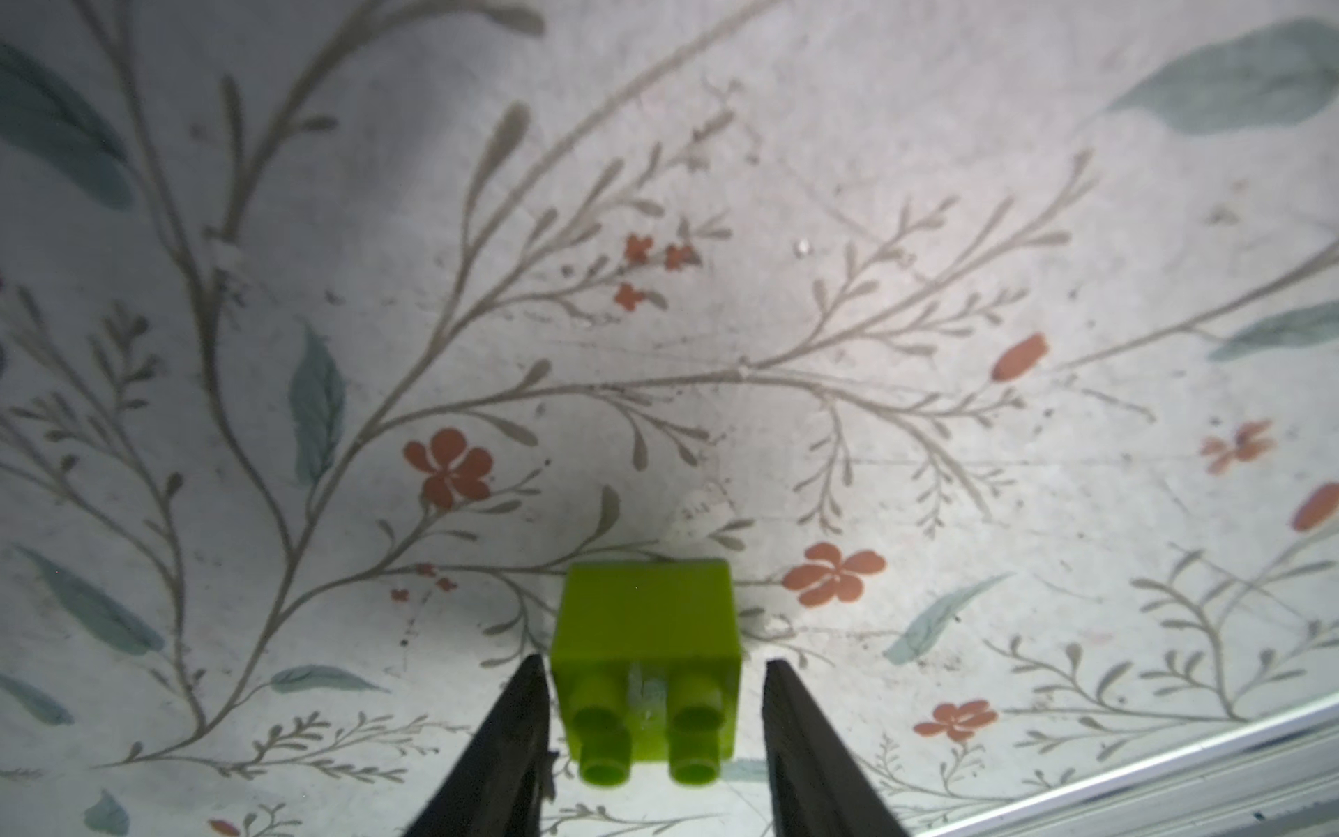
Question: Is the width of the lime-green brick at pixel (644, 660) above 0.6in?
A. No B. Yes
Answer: B. Yes

